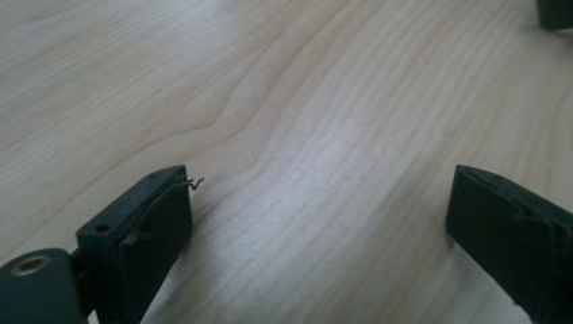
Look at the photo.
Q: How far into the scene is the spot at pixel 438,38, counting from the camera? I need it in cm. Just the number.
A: 14.4
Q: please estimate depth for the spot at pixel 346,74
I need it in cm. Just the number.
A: 13.0
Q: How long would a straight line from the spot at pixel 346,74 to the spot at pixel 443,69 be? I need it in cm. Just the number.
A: 4.7
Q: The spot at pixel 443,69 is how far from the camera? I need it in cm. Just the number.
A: 13.5
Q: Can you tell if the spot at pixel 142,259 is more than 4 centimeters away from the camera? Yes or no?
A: Yes
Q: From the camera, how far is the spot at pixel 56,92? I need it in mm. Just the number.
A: 120
